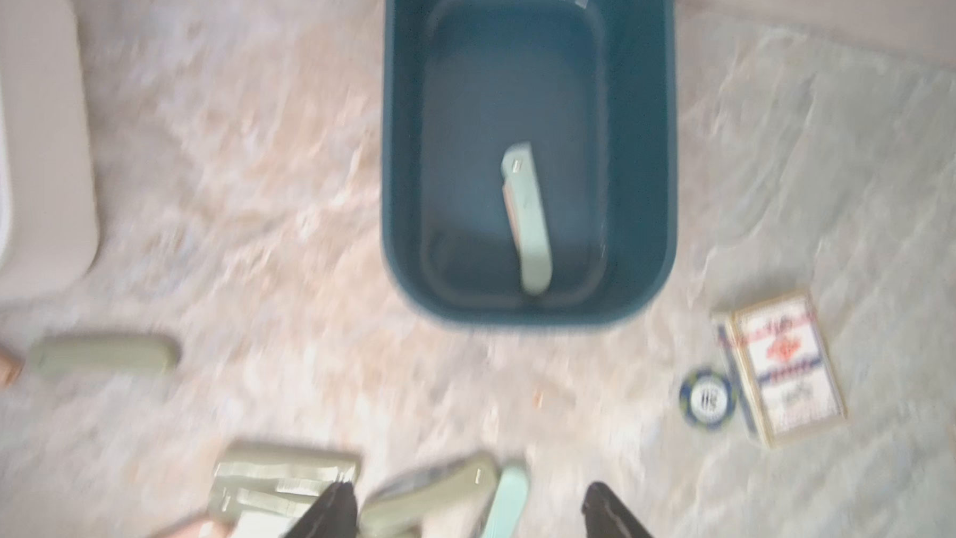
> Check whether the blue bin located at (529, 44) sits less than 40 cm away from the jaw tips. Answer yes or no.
Yes.
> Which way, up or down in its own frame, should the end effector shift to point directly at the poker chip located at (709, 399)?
Down.
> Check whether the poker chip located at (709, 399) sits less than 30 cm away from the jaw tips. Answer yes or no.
Yes.
